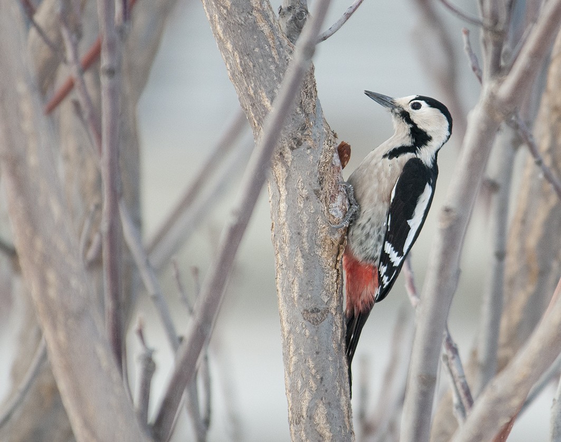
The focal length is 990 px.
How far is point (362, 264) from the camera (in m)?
0.69
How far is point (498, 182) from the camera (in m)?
0.61
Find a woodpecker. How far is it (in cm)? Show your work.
Location: (390, 203)
Edge pixels: (349, 380), (424, 97)
Size in pixels = √((424 - 349)² + (380 - 97)²) = 293 px
Physical size ≈ 20.5 cm
Depth = focal length · physical size / size in pixels = 990 · 20.5 / 293 = 69.3 cm
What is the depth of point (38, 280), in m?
0.38
